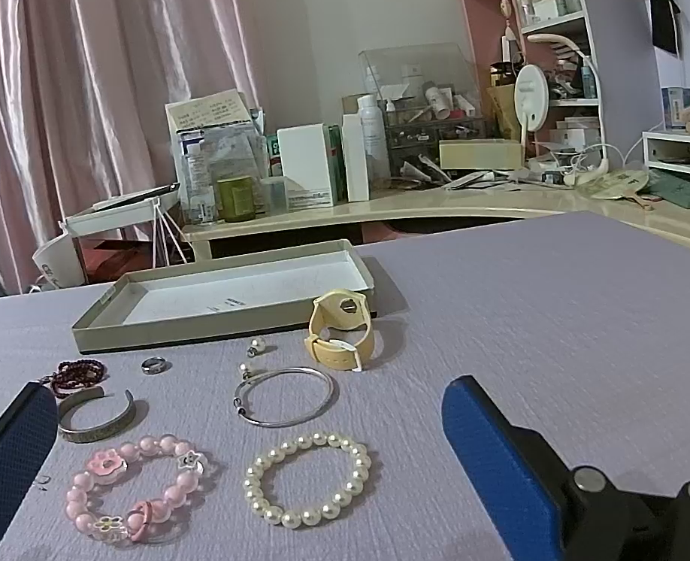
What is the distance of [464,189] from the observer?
1.06 meters

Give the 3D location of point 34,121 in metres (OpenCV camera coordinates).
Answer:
(-0.855, -0.448, 1.034)

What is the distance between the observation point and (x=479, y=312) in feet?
1.35

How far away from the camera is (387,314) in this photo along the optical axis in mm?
434

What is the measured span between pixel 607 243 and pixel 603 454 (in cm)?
39.9

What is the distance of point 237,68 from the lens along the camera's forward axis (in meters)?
1.18

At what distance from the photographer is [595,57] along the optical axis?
0.83 metres

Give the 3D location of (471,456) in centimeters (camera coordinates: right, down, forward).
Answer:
(3.0, 4.0, 9.9)

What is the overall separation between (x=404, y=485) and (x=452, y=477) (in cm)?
2.6

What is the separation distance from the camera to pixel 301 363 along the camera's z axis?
0.36 m

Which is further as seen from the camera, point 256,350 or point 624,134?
point 624,134

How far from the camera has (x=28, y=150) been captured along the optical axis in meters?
1.03

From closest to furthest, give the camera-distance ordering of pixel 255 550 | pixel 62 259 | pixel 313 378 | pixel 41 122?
pixel 255 550 < pixel 313 378 < pixel 62 259 < pixel 41 122

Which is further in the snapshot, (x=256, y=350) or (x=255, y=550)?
(x=256, y=350)

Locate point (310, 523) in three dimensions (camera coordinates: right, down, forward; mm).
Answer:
(-12, 118, 203)

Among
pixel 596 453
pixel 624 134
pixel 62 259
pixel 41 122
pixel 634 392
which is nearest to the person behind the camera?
pixel 596 453

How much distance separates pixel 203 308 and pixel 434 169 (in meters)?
0.80

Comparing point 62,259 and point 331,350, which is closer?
point 331,350

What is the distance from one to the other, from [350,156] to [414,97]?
34.2 cm

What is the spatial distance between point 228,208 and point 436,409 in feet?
2.60

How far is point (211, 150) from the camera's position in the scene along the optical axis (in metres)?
0.97

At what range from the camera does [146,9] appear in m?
1.10

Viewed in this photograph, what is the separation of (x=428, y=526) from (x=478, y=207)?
0.75 meters
